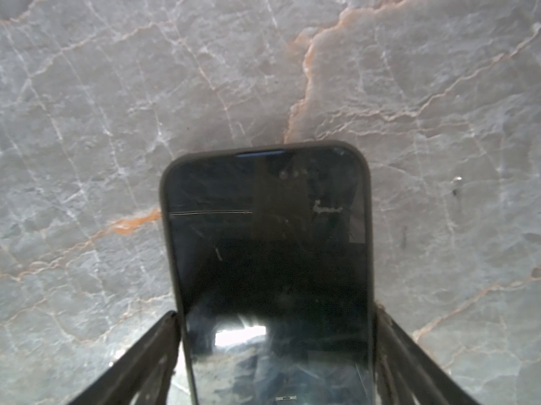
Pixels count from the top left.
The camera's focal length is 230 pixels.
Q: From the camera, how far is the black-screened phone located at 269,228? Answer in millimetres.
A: roughly 83 mm
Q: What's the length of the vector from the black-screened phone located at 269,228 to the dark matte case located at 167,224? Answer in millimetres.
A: roughly 38 mm
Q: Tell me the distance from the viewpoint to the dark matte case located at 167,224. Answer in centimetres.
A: roughly 8.6 cm
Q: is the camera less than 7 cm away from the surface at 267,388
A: no
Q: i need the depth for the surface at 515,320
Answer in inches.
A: roughly 3.8 in
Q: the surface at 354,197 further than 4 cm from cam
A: yes
